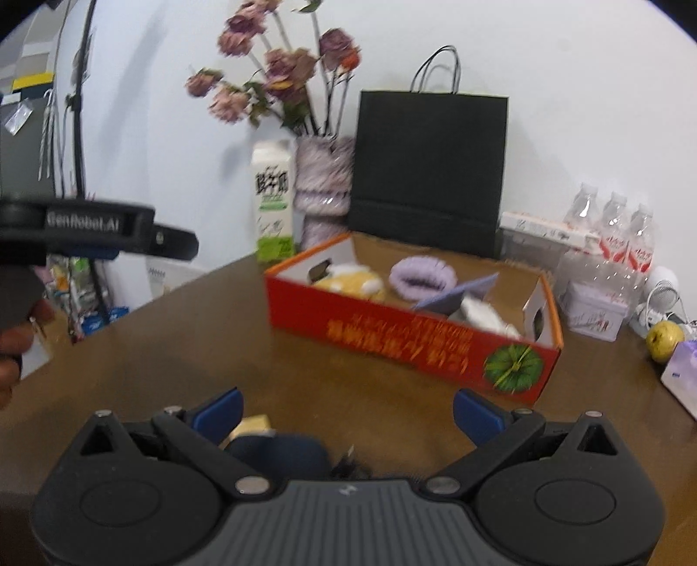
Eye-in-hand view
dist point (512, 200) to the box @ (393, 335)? 38.9 cm
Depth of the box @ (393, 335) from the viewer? 32.4 cm
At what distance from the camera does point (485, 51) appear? 40.1 cm
